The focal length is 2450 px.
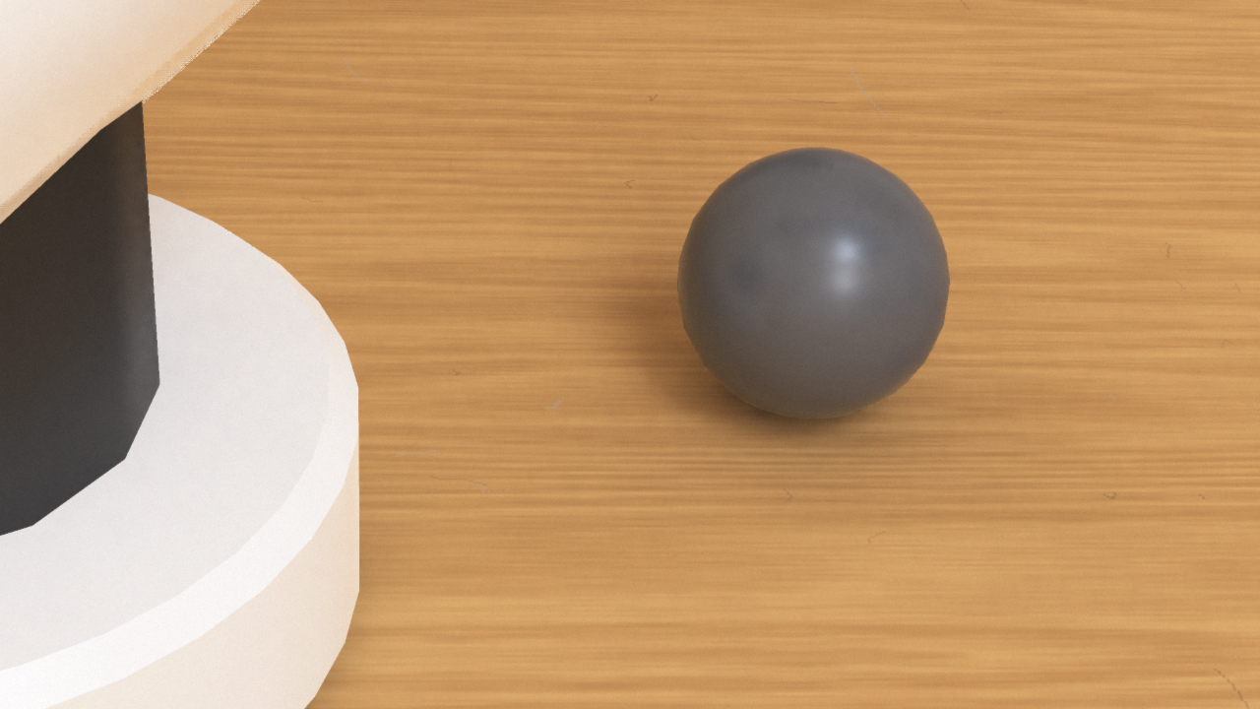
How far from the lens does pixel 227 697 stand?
30.7cm

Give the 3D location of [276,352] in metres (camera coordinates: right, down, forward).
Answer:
(-0.049, 0.000, 0.340)

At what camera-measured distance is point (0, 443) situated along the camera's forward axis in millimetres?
297

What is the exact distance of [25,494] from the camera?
0.303 metres

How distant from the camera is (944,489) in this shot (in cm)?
38.1

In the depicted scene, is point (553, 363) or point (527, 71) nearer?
point (553, 363)

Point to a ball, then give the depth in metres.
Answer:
(813, 283), 0.366 metres

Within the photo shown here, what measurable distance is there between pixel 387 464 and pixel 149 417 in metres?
0.059

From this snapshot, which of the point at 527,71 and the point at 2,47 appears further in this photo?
the point at 527,71

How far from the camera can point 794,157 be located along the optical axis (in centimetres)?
37.9

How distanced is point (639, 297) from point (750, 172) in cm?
4.8

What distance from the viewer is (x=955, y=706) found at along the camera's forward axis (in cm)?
34.0

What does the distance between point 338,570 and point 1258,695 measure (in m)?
0.130

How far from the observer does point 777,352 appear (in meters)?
0.370

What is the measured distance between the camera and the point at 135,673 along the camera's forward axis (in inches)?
11.45

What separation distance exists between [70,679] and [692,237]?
0.133 meters

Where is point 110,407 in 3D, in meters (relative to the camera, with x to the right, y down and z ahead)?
(-0.066, 0.007, 0.311)

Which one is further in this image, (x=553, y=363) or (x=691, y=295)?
(x=553, y=363)
